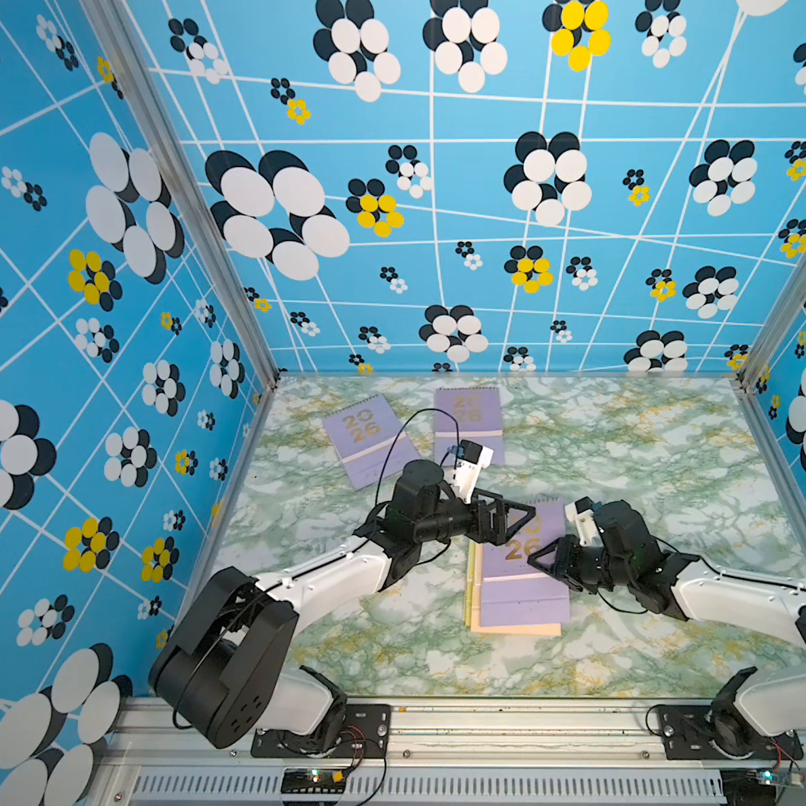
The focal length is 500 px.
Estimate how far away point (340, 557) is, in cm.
57.5
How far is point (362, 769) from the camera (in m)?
0.729
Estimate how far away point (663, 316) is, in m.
1.133
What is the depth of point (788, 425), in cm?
111.6
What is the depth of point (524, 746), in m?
0.744
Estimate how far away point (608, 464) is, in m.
1.066
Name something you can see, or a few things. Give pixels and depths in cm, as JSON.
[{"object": "aluminium front rail", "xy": [561, 752], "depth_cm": 73.8}]
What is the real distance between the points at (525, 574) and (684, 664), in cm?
29.2
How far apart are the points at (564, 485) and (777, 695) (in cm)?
52.2
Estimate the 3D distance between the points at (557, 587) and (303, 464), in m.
0.595
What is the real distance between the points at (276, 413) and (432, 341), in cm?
40.1
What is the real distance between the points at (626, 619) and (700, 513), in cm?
27.5
